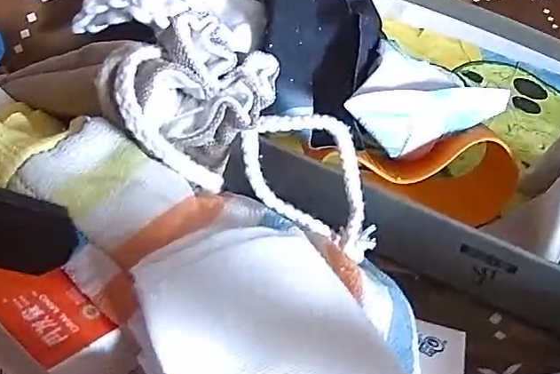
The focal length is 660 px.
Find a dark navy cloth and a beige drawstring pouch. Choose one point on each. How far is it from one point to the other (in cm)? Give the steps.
Dark navy cloth: at (325, 36), depth ≈ 28.5 cm
Beige drawstring pouch: at (193, 83), depth ≈ 18.0 cm
Offset in the image plane ≈ 5.6 cm
Depth offset = 28.5 − 18.0 = 10.5 cm
Straight-line distance = √(offset in the image plane² + depth offset²) = √(5.6² + 10.5²) = 11.9 cm
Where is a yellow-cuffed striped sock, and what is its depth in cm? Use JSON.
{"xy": [106, 177], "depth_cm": 17.3}
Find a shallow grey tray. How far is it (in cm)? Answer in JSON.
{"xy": [529, 277], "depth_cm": 25.0}
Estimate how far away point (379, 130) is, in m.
0.272
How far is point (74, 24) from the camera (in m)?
0.272
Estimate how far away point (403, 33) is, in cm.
45.4
